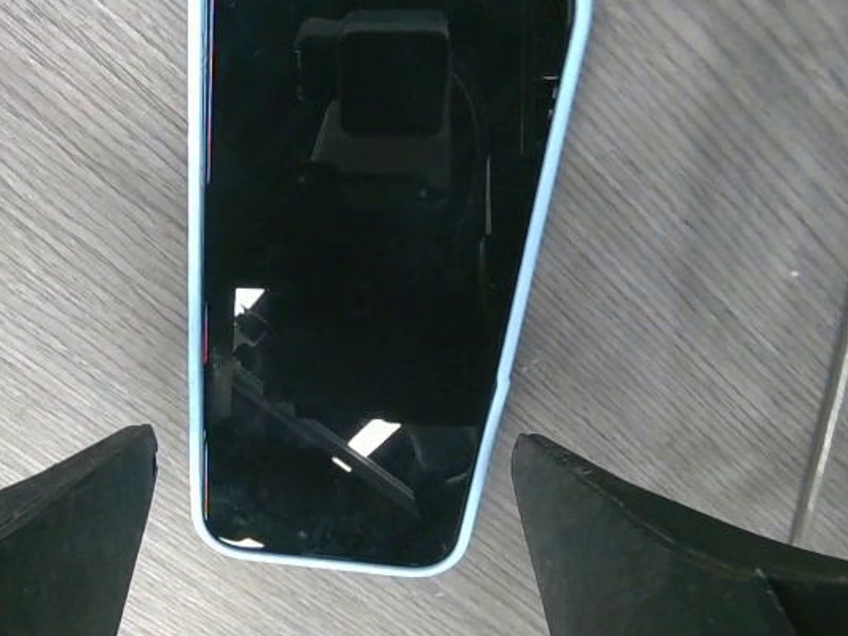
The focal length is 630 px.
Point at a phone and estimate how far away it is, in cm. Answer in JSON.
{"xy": [376, 131], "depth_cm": 12.8}
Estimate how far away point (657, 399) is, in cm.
15.9
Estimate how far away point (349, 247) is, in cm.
13.9
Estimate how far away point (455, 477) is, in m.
0.161
